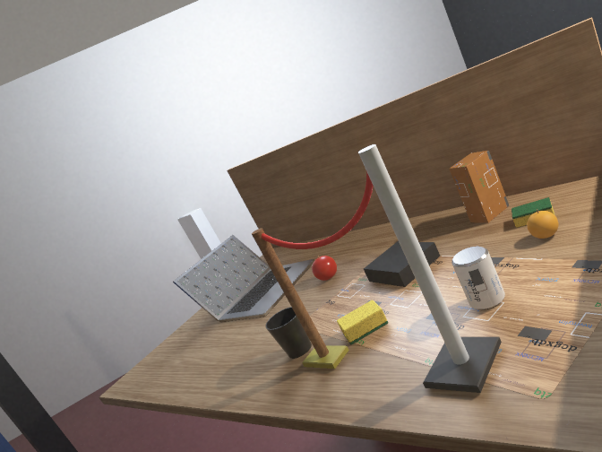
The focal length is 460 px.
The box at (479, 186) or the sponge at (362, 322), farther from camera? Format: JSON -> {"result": "box"}
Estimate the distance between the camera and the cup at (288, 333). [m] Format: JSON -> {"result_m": 1.06}
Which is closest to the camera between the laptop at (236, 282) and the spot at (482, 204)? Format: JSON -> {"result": "spot at (482, 204)"}
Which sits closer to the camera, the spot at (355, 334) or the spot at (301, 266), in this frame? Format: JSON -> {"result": "spot at (355, 334)"}
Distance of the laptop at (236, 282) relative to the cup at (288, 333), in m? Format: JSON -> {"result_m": 0.63}
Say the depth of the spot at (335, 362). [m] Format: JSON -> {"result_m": 0.97}
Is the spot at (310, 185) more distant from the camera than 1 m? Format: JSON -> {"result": true}
